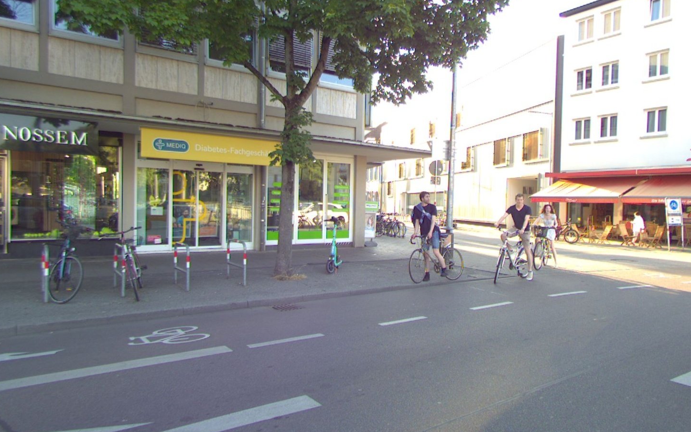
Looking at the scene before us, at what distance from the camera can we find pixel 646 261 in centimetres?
1346

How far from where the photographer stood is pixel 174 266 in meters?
10.5

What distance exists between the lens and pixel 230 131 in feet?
38.4

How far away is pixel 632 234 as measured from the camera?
21.3 metres

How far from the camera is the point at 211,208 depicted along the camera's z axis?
45.4ft

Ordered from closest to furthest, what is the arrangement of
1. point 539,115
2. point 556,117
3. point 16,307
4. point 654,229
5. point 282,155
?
point 16,307
point 282,155
point 654,229
point 556,117
point 539,115

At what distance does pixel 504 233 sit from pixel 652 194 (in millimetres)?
15115

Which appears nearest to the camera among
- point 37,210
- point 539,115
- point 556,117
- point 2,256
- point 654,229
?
point 2,256

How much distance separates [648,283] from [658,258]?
6.07 m

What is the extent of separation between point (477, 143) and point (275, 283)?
108ft

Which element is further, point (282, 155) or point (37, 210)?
point (37, 210)

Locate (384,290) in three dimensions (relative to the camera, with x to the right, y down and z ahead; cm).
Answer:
(74, 135, 893)

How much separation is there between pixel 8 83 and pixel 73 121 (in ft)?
7.16

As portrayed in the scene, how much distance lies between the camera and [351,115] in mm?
15948

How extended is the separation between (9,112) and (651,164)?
27.1 meters

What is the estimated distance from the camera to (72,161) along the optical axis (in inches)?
480

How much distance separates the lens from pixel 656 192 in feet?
69.4

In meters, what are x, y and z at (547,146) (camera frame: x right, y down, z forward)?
(12.86, -4.26, 29.96)

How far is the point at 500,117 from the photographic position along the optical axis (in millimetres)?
35258

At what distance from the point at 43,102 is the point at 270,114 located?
225 inches

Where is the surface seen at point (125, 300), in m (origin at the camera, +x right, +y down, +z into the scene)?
(-3.34, 1.24, 7.30)

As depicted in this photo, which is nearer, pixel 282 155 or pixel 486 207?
pixel 282 155

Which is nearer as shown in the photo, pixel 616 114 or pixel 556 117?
pixel 616 114
